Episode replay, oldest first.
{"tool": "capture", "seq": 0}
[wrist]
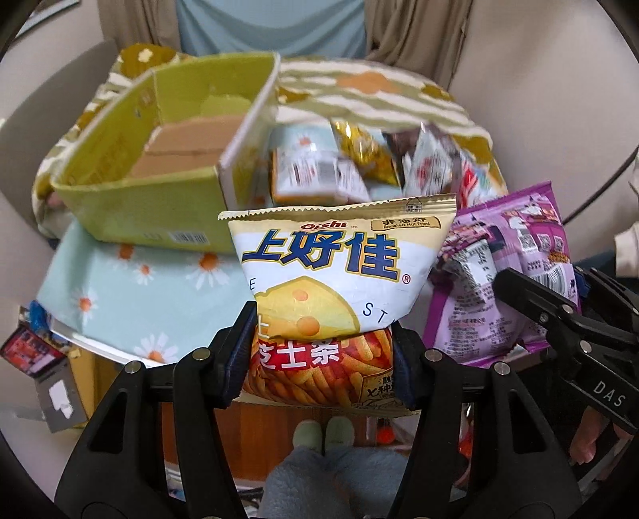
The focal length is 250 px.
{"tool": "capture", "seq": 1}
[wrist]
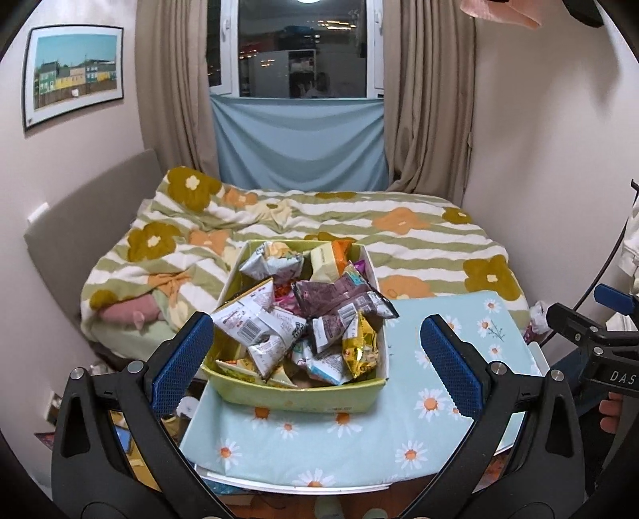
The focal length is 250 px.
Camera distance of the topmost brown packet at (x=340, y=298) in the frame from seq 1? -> 32.3 centimetres.
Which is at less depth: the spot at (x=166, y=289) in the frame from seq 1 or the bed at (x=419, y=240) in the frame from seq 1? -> The spot at (x=166, y=289) in the frame from seq 1.
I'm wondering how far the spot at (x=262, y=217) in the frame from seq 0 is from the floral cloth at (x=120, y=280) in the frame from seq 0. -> 26.3 centimetres.
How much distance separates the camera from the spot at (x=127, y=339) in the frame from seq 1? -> 67.2 centimetres.
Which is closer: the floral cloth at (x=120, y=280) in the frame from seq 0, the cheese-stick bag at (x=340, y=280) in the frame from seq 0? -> The cheese-stick bag.
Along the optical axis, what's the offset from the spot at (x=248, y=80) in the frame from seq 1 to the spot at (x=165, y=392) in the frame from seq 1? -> -126.1 centimetres.
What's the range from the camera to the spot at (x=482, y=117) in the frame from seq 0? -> 91.6 centimetres.
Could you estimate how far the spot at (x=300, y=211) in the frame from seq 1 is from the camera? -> 124.7 centimetres.
